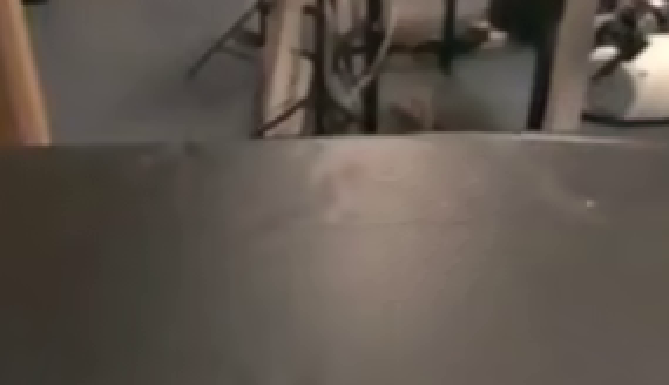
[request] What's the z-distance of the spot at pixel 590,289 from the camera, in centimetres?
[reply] ~39.5 centimetres.
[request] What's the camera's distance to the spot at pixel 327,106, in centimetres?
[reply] ~231.1 centimetres.
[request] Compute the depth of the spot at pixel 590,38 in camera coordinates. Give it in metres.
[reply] ~1.632 metres.
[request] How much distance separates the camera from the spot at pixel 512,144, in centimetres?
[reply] ~55.3 centimetres.
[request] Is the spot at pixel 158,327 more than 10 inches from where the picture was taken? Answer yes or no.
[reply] Yes.
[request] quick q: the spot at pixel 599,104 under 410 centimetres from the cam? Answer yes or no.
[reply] Yes.
